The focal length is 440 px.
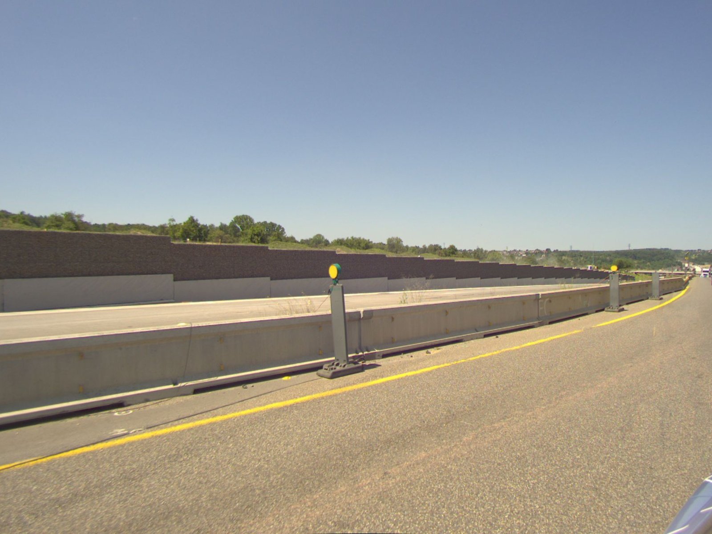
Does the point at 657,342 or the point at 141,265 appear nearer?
the point at 657,342

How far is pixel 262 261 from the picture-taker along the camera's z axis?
4347 centimetres

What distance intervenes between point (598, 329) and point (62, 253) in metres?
32.8

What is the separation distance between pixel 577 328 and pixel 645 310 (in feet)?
18.8

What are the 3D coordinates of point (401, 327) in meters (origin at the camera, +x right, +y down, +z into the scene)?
(0.80, 1.01, 7.64)

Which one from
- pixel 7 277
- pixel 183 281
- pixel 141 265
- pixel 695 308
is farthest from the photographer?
pixel 183 281

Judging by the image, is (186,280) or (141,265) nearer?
(141,265)

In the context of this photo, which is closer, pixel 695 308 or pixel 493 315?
pixel 493 315

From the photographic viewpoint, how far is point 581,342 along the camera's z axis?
27.5 feet

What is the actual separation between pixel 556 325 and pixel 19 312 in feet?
90.5

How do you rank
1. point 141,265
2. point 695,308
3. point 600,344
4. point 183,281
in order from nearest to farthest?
point 600,344 < point 695,308 < point 141,265 < point 183,281

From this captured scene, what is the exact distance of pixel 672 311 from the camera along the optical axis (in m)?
14.3

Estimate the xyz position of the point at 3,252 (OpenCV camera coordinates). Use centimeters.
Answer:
(-2202, -90, 2808)

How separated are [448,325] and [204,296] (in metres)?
33.4

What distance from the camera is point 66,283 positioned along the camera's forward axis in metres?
30.4

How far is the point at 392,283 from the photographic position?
60.0 m

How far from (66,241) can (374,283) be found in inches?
1360

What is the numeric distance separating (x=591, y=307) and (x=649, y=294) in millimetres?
8256

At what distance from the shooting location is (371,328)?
282 inches

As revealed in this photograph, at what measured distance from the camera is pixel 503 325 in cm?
966

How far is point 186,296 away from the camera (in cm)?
3717

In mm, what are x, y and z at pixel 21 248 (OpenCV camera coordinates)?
(-21429, -1109, 28710)

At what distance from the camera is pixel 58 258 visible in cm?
3032
